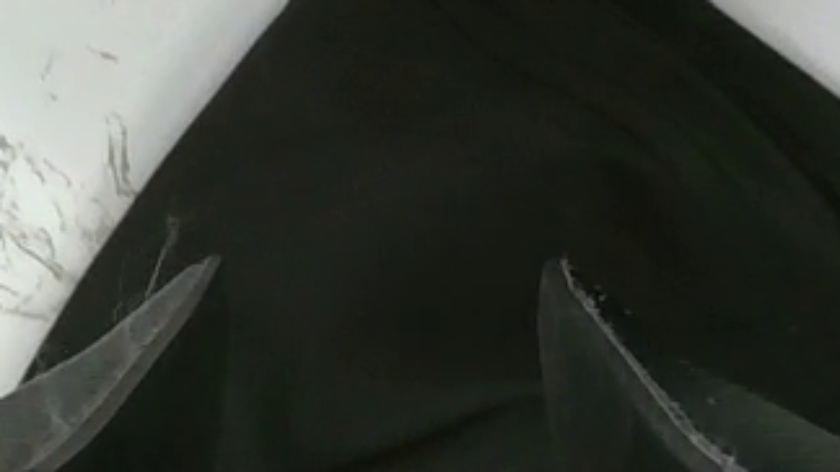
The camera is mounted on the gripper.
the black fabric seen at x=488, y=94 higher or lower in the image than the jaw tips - Higher
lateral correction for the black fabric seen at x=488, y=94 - Right
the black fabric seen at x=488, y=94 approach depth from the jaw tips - 1.8 inches
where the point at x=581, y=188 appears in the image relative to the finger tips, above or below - Above
